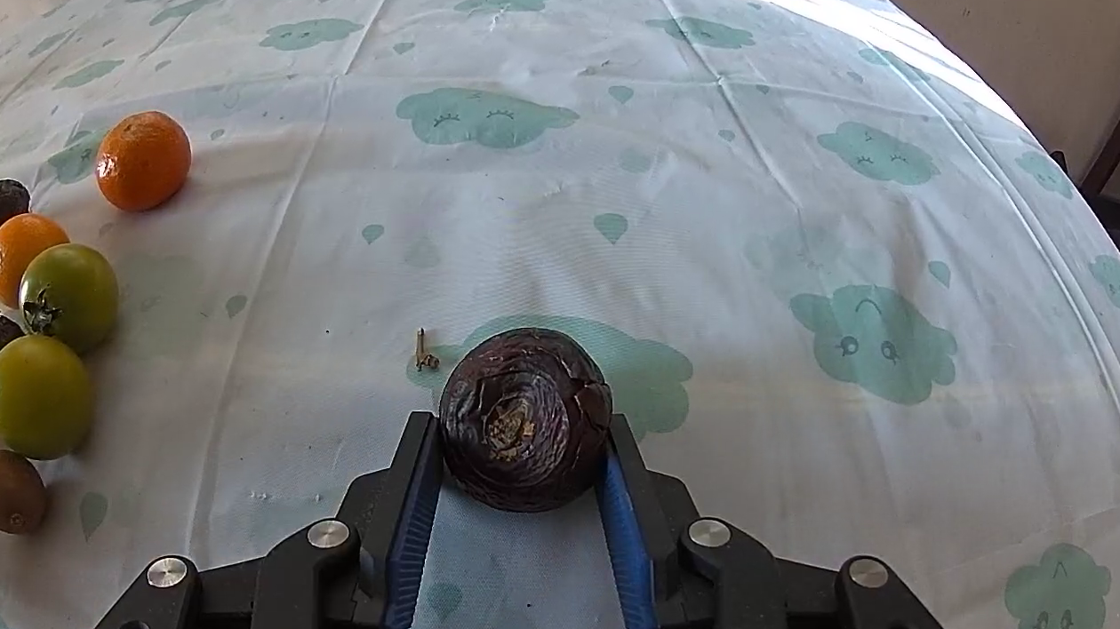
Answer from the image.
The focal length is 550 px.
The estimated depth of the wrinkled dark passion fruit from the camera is 4 inches.
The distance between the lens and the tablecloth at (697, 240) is 7 inches.
